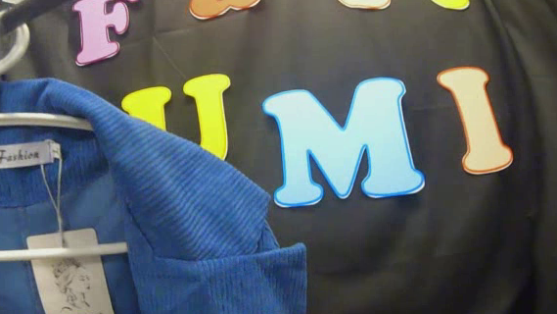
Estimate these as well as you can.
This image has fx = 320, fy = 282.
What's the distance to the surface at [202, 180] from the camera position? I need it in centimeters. roughly 17.6 cm
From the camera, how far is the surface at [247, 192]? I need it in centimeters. roughly 19.4 cm
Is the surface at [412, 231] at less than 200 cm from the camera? yes
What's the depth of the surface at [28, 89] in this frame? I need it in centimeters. roughly 14.8 cm
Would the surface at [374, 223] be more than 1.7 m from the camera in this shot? no
